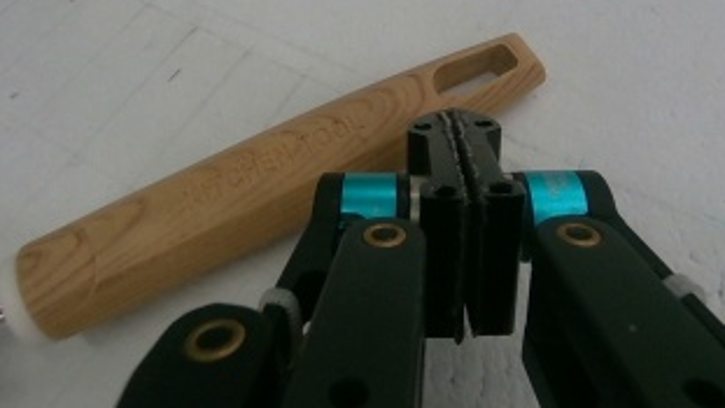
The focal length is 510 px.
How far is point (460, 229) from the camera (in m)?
0.075
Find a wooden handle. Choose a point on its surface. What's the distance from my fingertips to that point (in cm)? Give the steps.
Where the fingertips would meet: at (435, 164), depth: about 11.2 cm
Wooden handle: at (234, 201), depth: about 10.2 cm
Forward = object depth - fingertip depth = 10.2 - 11.2 = -1.0 cm
Right of the fingertips: about -4.1 cm
Down from the fingertips: about 0.7 cm
Straight-line distance = sqrt(forward^2 + right^2 + down^2) = sqrt((-1.0)^2 + (-4.1)^2 + 0.7^2) = 4.3 cm
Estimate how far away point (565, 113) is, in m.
0.130
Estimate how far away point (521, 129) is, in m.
0.128
